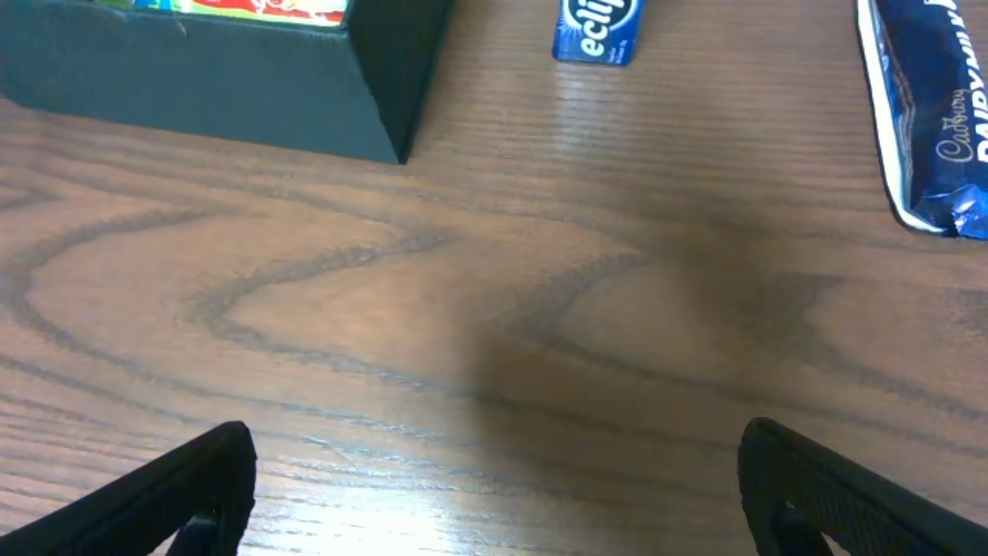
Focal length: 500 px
> Left/right offset of the matte dark square cardboard box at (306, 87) with respect to the end effector?
(A) left: 7.0 cm
(B) right: 7.0 cm
A
> Which vertical way does the arm shift, in its camera's picture, to aim straight at the matte dark square cardboard box?
(A) up
(B) down
A
> Robot, how far forward along the approach axis is the dark blue chocolate bar wrapper at (917, 48) from your fingertips?
(A) 32.2 cm
(B) 8.4 cm
(C) 16.5 cm
C
> How far forward along the gripper's axis does the matte dark square cardboard box sit relative to the gripper's fingertips?
(A) 12.9 cm
(B) 22.2 cm
A
> Distance from the jaw tips to the small blue packet at (598, 25) along the approach axis?
(A) 4.5 cm
(B) 35.9 cm
(C) 17.9 cm
(D) 9.0 cm
C
> What left/right and up/down correction puts the dark blue chocolate bar wrapper at (917, 48) dead ahead of the jaws?
(A) left: 18.3 cm, down: 7.1 cm
(B) left: 18.3 cm, up: 7.1 cm
(C) right: 18.3 cm, down: 7.1 cm
(D) right: 18.3 cm, up: 7.1 cm
D
